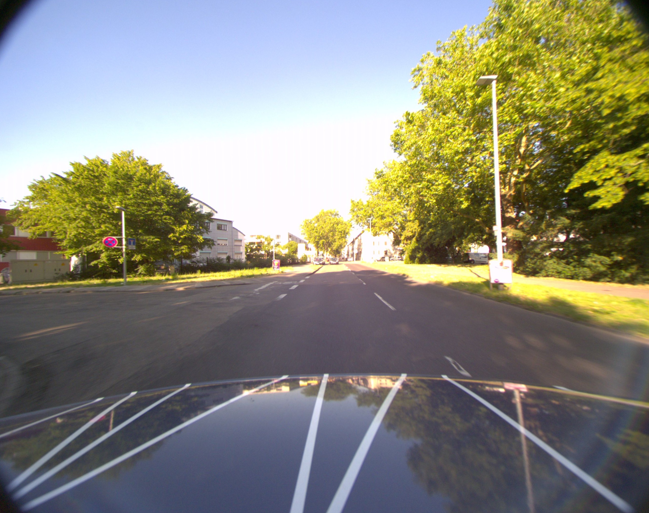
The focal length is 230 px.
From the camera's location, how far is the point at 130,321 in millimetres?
6635

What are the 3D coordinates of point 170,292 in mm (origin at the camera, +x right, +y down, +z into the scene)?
(-8064, 1872, 12097)

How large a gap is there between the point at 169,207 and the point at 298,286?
17.6m

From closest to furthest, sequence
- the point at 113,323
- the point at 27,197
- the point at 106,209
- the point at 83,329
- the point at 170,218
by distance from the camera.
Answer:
1. the point at 83,329
2. the point at 113,323
3. the point at 106,209
4. the point at 170,218
5. the point at 27,197

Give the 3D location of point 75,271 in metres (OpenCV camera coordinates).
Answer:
(-22.57, 1.37, 21.04)

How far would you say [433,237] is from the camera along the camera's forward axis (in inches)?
1210

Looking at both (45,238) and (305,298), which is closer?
(305,298)

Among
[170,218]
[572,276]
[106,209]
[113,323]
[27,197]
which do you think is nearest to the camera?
[113,323]

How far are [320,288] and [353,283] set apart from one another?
262 cm

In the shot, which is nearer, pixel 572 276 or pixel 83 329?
pixel 83 329

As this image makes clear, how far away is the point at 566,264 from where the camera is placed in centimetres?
1249

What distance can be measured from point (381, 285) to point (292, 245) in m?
66.0

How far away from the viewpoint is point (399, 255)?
231ft

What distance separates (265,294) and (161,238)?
16791mm

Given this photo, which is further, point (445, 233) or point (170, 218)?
point (445, 233)

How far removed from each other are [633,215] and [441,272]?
1067cm

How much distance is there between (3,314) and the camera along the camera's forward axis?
804 cm

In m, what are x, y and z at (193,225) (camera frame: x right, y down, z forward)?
(-12.34, -2.93, 21.84)

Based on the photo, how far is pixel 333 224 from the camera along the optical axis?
71.1 m

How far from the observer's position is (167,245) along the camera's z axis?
67.0 feet

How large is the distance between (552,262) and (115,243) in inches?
948

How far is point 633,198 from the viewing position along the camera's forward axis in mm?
9715

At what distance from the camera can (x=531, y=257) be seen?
13.3 metres
